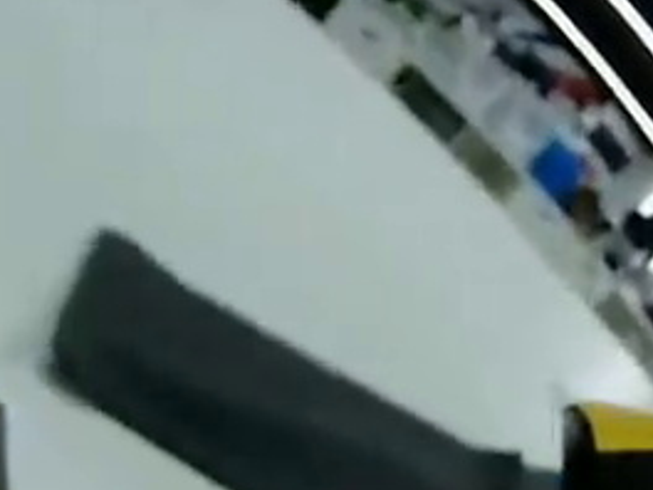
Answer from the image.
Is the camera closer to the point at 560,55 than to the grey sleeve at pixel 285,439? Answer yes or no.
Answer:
no
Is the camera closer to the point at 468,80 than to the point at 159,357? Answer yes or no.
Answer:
no
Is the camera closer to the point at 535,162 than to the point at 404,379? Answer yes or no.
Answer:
no
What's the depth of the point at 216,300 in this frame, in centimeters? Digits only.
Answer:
27.1
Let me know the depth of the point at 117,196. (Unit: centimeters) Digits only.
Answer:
26.7
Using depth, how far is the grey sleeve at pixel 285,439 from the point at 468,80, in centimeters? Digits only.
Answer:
231.7
